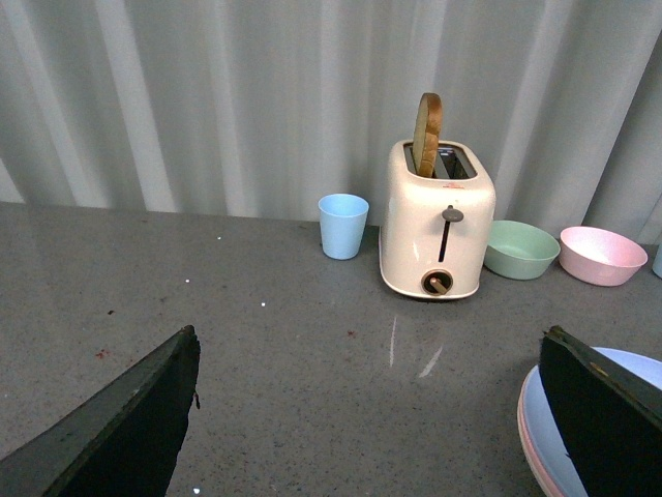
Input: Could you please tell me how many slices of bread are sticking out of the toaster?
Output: There is one slice of bread sticking out of the toaster.
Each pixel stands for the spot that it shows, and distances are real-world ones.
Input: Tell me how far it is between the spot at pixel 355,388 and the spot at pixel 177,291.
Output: 29 centimetres
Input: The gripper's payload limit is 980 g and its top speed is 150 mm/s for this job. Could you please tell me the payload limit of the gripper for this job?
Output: The gripper's payload limit is 980 g.
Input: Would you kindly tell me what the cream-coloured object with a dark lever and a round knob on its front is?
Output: It is a toaster.
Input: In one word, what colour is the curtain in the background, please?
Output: Grey
